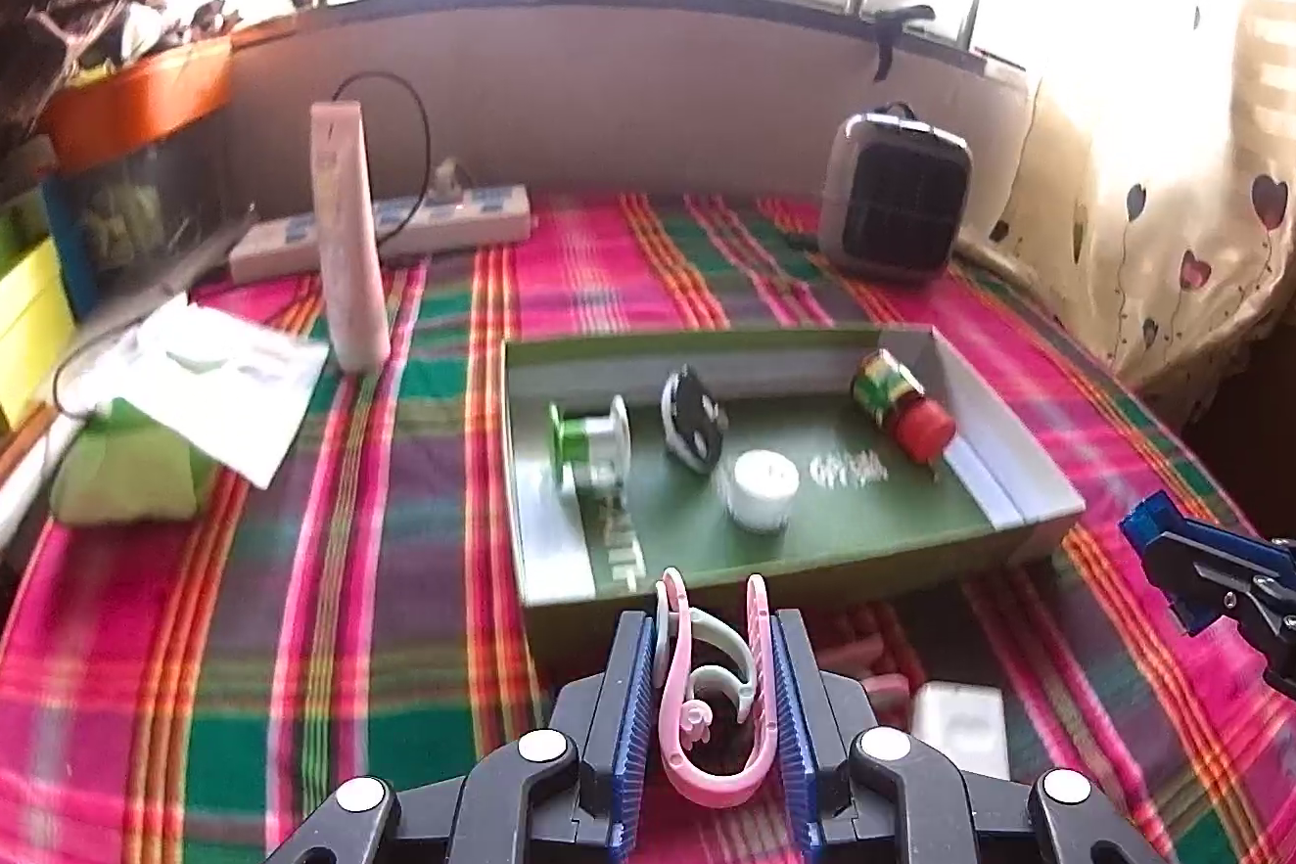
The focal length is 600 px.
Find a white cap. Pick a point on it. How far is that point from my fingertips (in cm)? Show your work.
Where the fingertips would meet: pixel (704, 630), depth ≈ 13.1 cm
White cap: pixel (763, 487), depth ≈ 23.7 cm
Forward = object depth − fingertip depth = 23.7 − 13.1 = 10.6 cm
Right of the fingertips ≈ 2.3 cm
Down from the fingertips ≈ -2.9 cm
Straight-line distance = √(forward² + right² + down²) = √(10.6² + 2.3² + (-2.9)²) = 11.2 cm
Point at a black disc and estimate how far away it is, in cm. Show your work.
Pixel: (693, 421)
Edge pixels: (664, 386), (718, 462)
Apparent size = √((718 − 664)² + (462 − 386)²) = 93 px
True size ≈ 4.2 cm
Distance from the camera = focal length × true size / apparent size = 600 × 4.2 / 93 = 27.1 cm
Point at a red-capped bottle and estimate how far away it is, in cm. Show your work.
Pixel: (903, 406)
Edge pixels: (861, 364), (944, 451)
Apparent size = √((944 − 861)² + (451 − 364)²) = 120 px
True size ≈ 6.1 cm
Distance from the camera = focal length × true size / apparent size = 600 × 6.1 / 120 = 30.5 cm
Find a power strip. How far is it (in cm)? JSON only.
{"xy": [472, 226], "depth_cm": 41.2}
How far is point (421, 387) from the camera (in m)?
0.29
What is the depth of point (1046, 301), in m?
0.54
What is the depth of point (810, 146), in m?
0.57
